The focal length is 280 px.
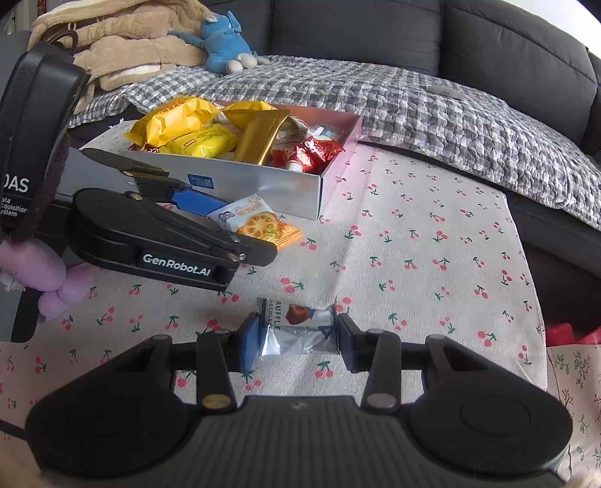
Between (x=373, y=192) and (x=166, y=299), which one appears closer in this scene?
(x=166, y=299)

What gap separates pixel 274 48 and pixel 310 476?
3.473ft

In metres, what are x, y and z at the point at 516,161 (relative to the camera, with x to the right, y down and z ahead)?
(0.324, -0.139, 0.303)

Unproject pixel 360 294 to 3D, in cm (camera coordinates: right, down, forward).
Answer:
(4.5, 2.9, 19.8)

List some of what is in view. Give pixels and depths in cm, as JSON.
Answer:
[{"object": "truffle chocolate", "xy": [296, 330], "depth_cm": 13.0}]

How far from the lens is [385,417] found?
0.163ft

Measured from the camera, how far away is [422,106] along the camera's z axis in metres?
0.35

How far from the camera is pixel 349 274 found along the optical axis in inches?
8.28

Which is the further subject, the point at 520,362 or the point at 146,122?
the point at 146,122

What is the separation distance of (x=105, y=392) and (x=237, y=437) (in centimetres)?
3.6

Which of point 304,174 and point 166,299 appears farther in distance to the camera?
point 304,174

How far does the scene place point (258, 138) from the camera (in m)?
0.27

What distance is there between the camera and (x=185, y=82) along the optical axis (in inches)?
22.62

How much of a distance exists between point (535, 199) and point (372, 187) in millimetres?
266

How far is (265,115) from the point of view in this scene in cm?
27.3

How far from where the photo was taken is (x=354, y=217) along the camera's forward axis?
10.16 inches

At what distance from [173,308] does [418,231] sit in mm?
223

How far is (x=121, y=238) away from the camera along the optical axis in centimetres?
9.5
